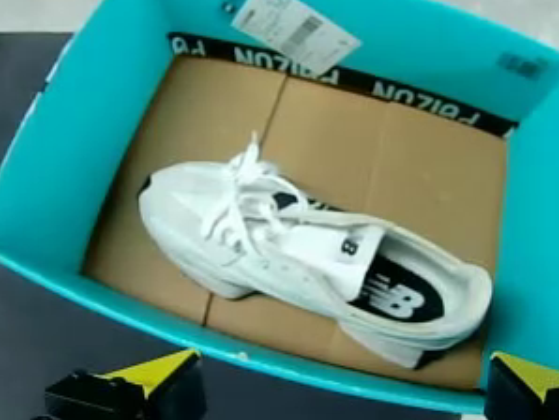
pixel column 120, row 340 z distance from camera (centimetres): 34
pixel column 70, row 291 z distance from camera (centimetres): 20
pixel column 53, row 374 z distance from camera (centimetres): 33
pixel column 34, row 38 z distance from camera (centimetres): 49
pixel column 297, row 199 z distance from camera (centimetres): 28
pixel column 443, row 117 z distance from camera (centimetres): 39
